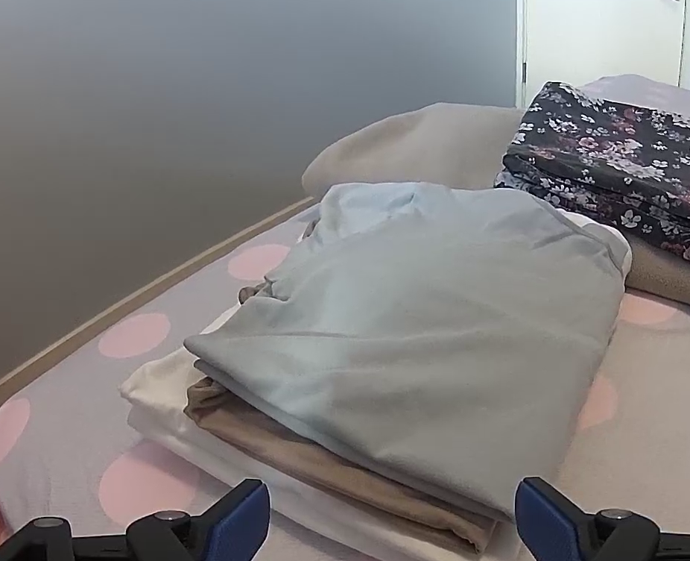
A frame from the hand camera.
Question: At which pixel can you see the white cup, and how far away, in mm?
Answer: The camera can't see the white cup from here.

Question: Find the real distance, not the image one, between the dark floral garment at x=624, y=171 and point x=71, y=81. No need to be exact.
Answer: That's roughly 1197 mm.

Question: Need to know the nearer one: point x=4, y=282 or point x=156, y=544.
Answer: Point x=156, y=544 is in front.

Question: Along the viewing direction, how far away is the pale blue garment at x=422, y=336? No need to be exact.
Answer: Estimated at 307 mm.

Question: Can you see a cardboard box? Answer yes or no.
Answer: No

